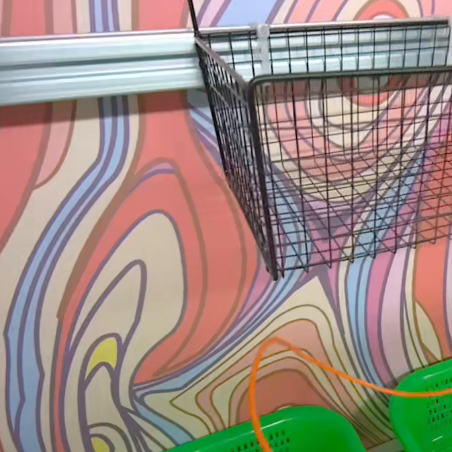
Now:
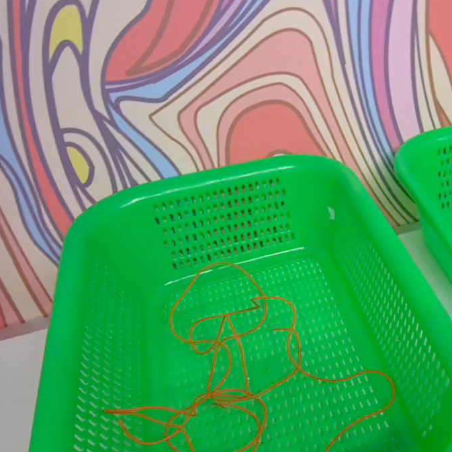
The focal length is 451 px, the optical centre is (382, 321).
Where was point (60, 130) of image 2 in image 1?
[87, 427]
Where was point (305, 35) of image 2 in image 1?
[310, 321]
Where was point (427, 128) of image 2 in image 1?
[415, 366]
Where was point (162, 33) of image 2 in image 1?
[187, 342]
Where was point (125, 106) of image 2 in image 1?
[149, 398]
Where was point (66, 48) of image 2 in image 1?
[102, 367]
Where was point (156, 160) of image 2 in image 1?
[173, 432]
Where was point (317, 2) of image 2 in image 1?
[321, 297]
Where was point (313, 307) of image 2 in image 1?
out of view
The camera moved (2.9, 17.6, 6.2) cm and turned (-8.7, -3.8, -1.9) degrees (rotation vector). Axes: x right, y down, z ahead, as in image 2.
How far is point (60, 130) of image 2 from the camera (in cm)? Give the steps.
In image 1: (87, 427)
Lens distortion: small, but non-square pixels can throw off triangulation
Depth by eye ~ 40.0 cm
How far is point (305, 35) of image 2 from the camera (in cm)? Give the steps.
In image 1: (310, 321)
Lens distortion: small, but non-square pixels can throw off triangulation
Depth by eye ~ 42.7 cm
